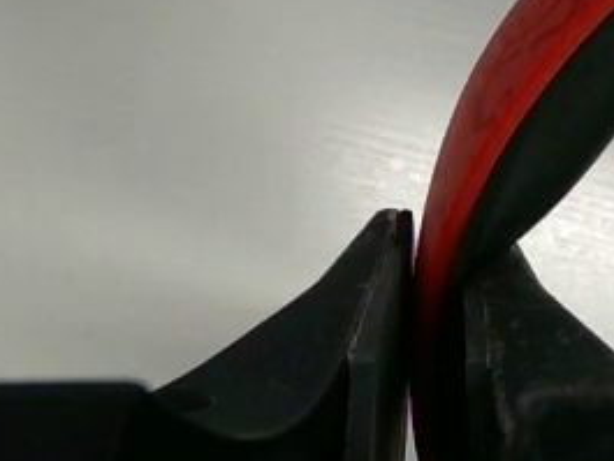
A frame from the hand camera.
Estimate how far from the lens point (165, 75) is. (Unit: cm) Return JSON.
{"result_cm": 34.4}
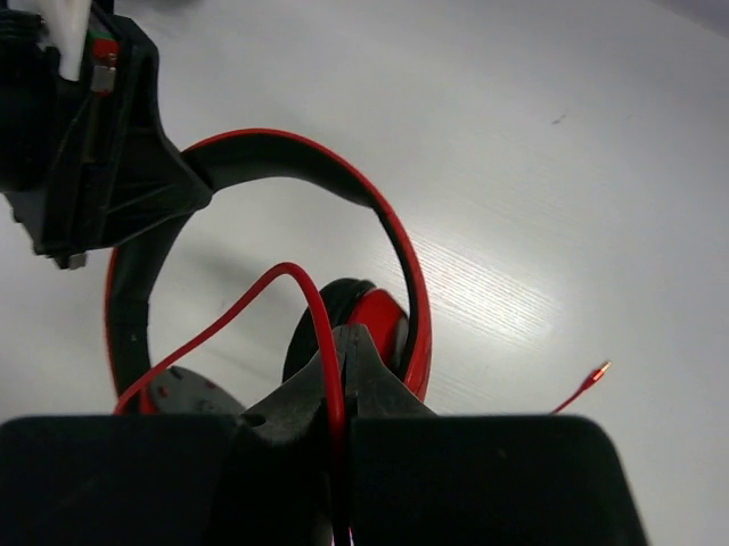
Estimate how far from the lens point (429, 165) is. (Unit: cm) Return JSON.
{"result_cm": 44.7}
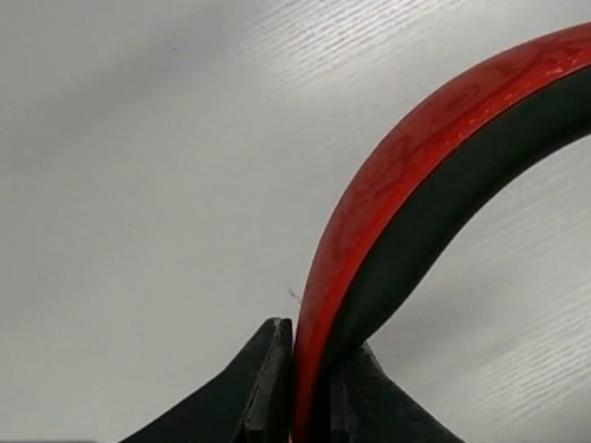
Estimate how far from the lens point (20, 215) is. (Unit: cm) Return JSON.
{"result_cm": 37.3}
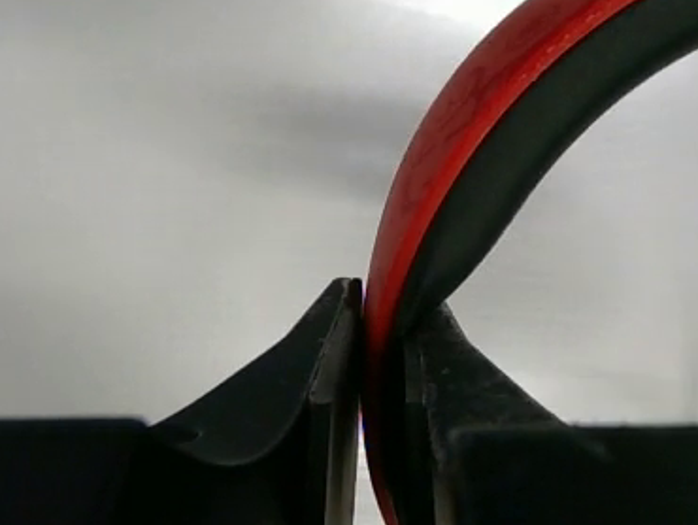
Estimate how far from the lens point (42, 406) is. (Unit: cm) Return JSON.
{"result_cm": 30.7}
